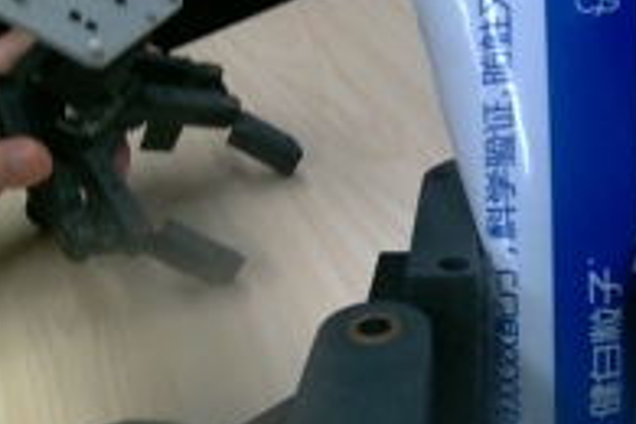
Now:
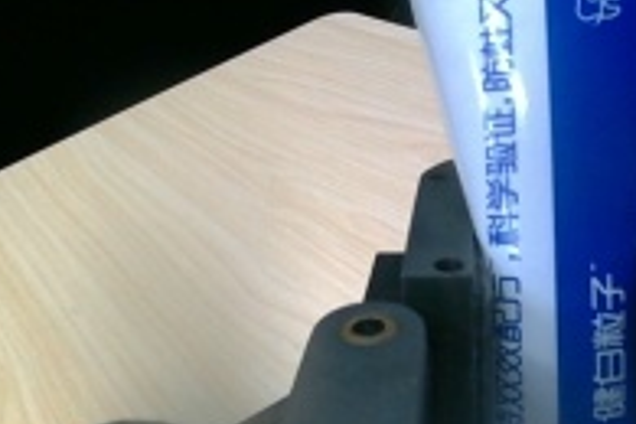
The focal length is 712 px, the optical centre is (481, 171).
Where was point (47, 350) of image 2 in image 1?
[423, 108]
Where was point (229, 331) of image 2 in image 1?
hidden
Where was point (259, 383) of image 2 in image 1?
hidden
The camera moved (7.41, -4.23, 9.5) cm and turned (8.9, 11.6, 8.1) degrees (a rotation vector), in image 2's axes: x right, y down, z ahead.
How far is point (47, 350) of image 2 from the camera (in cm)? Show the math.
In image 1: (423, 108)
Lens distortion: small
With the camera's turn undone = (423, 108) rotated by (-8.9, -11.6, -8.1) degrees = (273, 238)
Disparity in x = 273 - 47 = 226 px
Pixels from centre = 273 - 481 = -208 px
Depth = (focal length * move right - pixels from centre * move ahead) / disparity = (712 * 7.41 - (-208) * 9.5) / 226 = (5275.92 - (-1976)) / 226 = 7251.92 / 226 = 32.1 cm
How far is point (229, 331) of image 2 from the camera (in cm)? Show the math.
In image 1: hidden, so can't triangulate
Depth: about 30.7 cm
